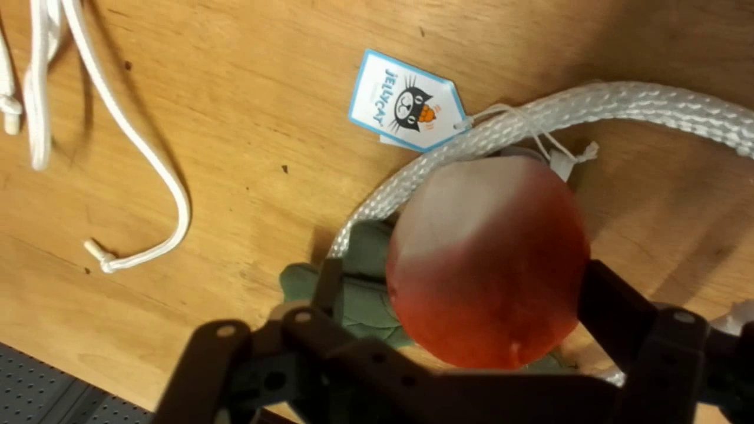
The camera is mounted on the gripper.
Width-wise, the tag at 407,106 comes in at 0.034 metres.
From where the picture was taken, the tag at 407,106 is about 0.187 metres away.
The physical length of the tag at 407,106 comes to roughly 0.051 metres.
